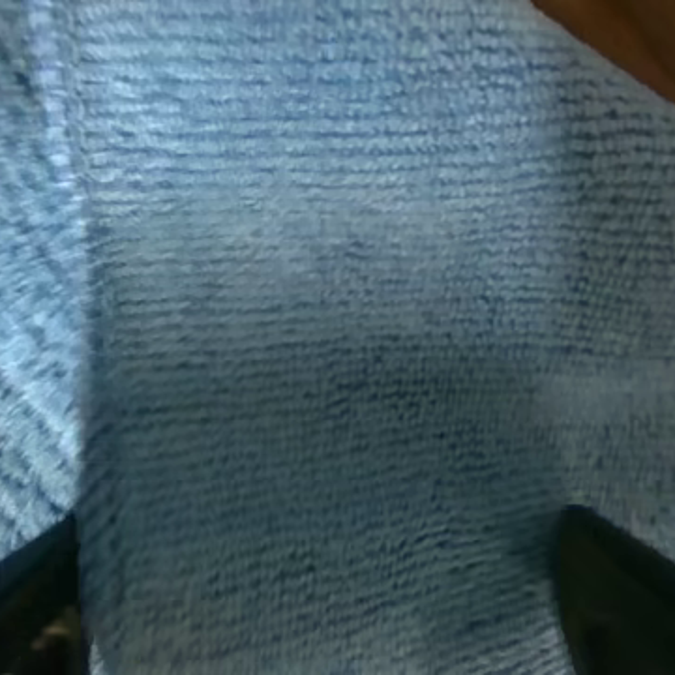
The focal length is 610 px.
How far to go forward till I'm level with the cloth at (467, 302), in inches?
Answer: 0.4 in
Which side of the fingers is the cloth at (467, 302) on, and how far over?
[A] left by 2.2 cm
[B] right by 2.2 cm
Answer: [B]
